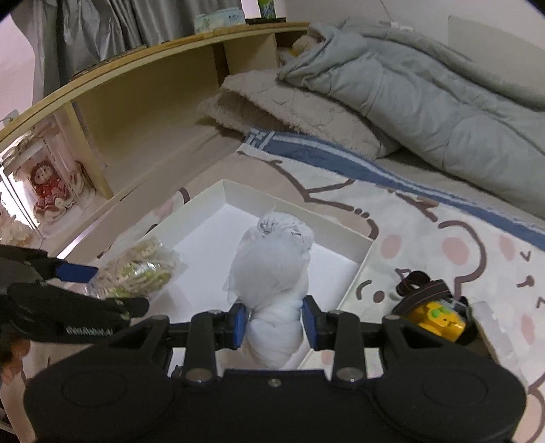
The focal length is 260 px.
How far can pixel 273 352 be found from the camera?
0.114m

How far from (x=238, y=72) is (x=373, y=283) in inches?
36.88

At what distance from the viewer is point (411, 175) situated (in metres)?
0.498

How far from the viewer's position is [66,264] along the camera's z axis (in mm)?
186

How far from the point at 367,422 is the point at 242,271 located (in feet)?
0.317

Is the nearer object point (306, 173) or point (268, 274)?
point (268, 274)

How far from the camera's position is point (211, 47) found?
81.8 centimetres

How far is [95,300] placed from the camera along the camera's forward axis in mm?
141

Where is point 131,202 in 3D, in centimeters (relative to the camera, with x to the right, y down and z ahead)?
(-31.2, -4.6, 51.1)

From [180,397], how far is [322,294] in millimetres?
284

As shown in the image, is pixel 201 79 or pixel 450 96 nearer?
pixel 450 96

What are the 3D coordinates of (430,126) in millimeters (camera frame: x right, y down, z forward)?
(325, -203, 437)

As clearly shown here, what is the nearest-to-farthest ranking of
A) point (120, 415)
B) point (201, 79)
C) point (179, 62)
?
1. point (120, 415)
2. point (179, 62)
3. point (201, 79)

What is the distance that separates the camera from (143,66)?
0.651 meters

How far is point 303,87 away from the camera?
1.710ft

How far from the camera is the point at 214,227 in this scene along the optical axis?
0.415 metres

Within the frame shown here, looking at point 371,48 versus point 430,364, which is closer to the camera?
point 430,364

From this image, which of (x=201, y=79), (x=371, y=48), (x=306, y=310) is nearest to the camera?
(x=306, y=310)

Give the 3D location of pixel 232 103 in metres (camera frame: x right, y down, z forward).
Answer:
(-0.106, -0.318, 0.640)

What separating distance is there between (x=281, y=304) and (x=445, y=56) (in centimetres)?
81.8

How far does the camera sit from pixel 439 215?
35.0 cm

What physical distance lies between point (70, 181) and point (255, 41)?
2.461 feet

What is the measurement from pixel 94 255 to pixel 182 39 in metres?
0.534
